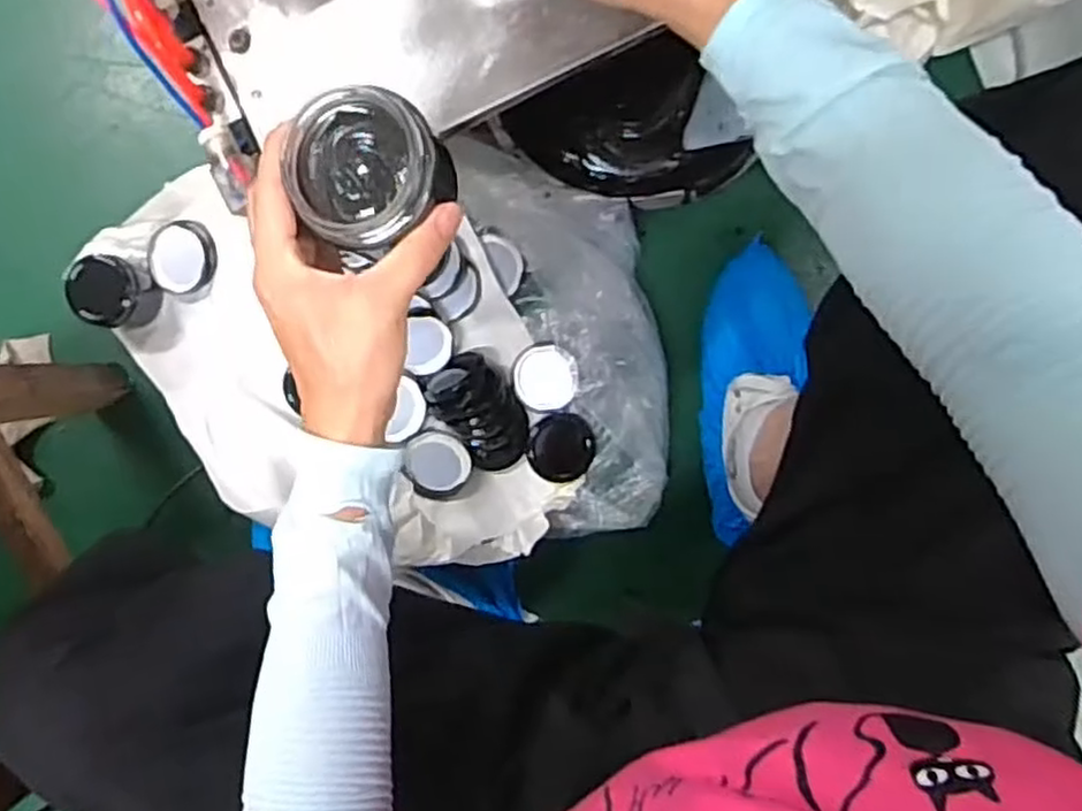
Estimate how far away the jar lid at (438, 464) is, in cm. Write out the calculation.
Opposite edges: (436, 429), (436, 499)
Real size ≈ 6.5 cm
Size in pixels = 499 − 429 = 70 px
Focal length ≈ 820 px
Distance = focal length × real size / size in pixels = 820 × 6.5 / 70 = 76.1 cm
